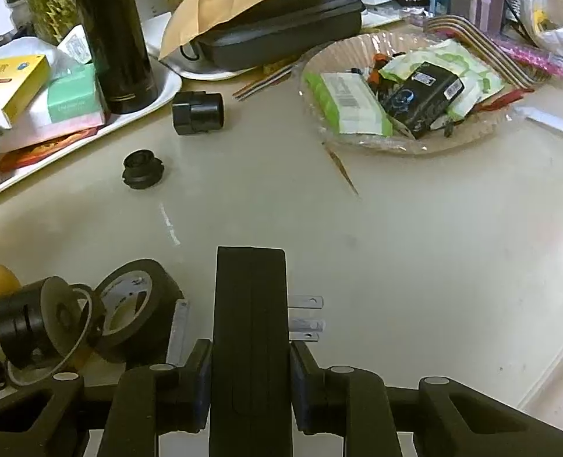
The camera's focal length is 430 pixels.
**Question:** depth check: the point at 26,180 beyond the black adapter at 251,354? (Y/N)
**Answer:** Y

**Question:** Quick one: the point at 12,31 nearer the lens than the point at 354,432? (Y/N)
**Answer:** N

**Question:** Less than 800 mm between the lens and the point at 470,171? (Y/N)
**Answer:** Y

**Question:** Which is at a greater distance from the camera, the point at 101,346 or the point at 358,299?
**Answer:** The point at 358,299

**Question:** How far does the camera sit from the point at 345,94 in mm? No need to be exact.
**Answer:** 404 mm

